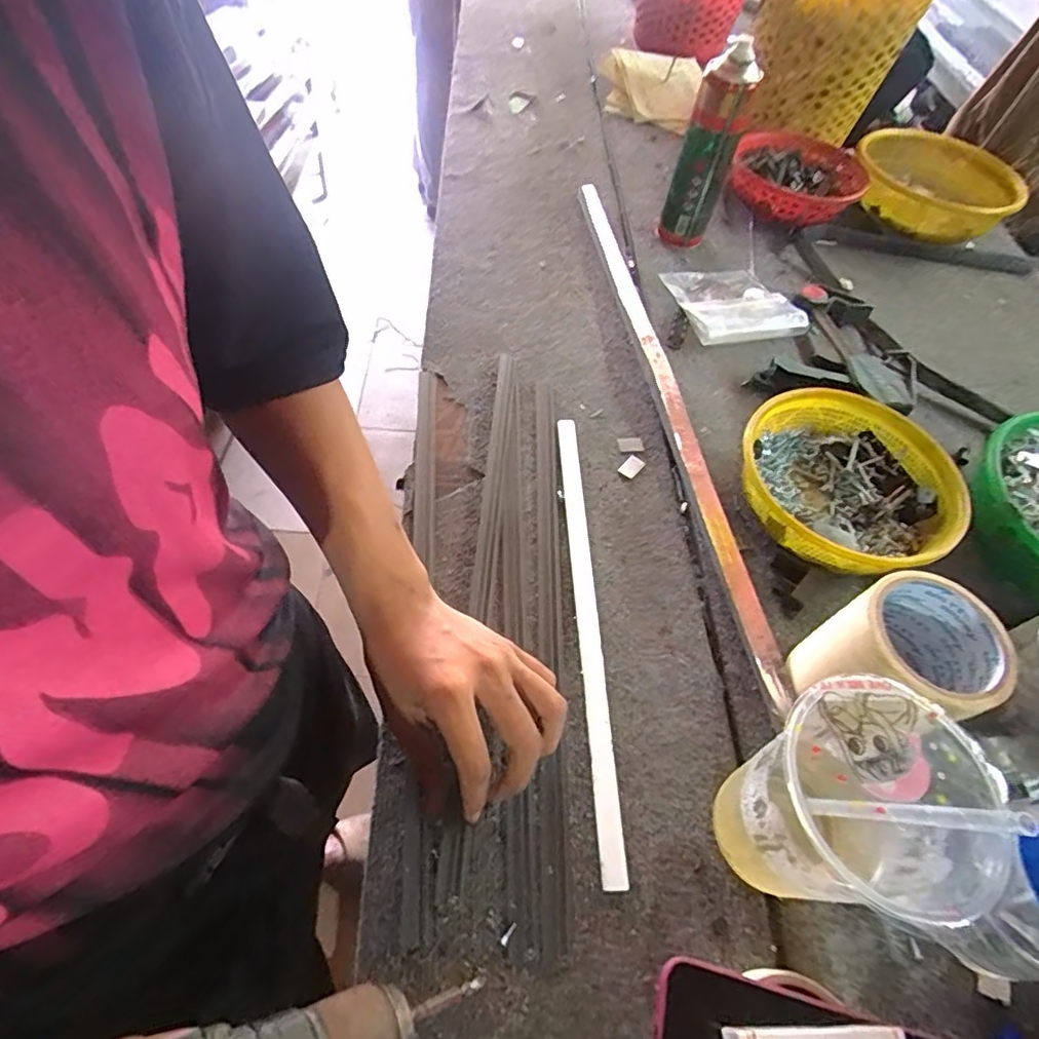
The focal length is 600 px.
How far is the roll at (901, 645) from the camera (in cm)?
42.2
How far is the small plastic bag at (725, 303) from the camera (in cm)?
74.0
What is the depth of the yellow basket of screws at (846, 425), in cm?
54.8
